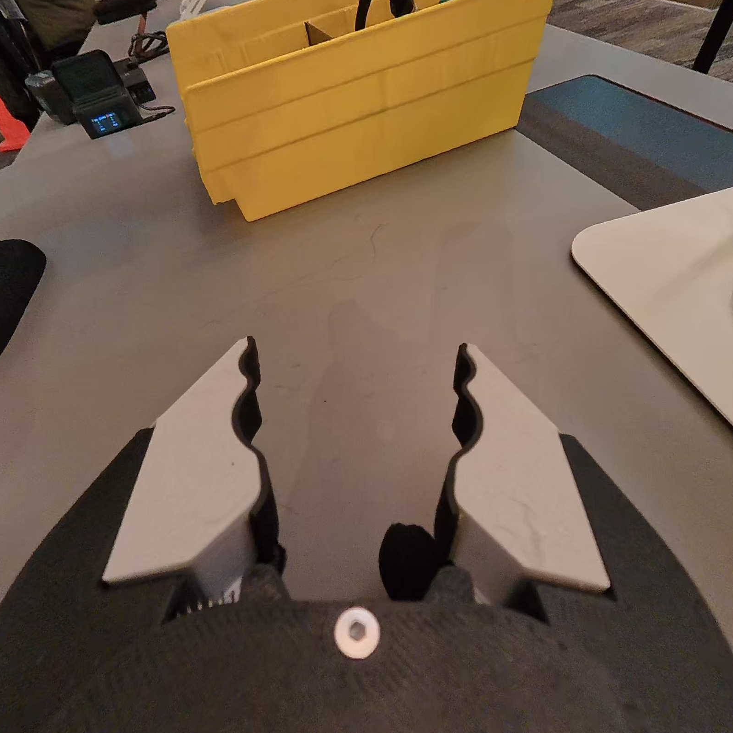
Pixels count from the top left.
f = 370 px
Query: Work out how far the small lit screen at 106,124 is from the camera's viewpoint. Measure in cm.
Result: About 51.1 cm from the camera.
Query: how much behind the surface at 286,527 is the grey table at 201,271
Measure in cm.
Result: Around 12.8 cm, I think.
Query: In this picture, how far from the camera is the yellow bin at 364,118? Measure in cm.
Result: It's 29.6 cm away.
